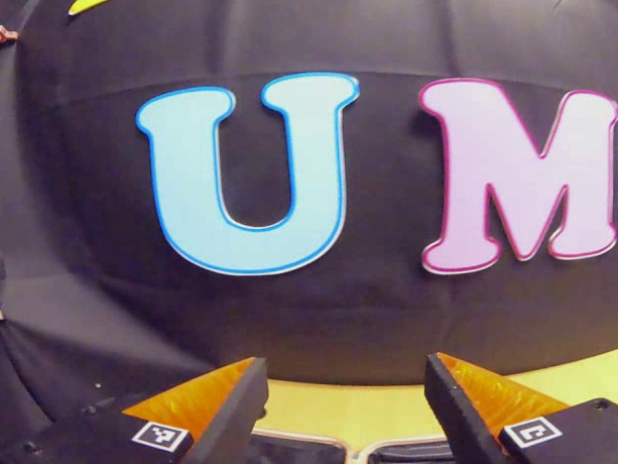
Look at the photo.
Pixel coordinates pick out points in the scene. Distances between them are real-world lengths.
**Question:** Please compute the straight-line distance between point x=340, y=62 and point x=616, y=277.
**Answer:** 24.8 in

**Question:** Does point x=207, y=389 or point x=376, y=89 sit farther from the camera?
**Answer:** point x=376, y=89

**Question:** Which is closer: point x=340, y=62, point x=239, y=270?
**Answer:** point x=340, y=62

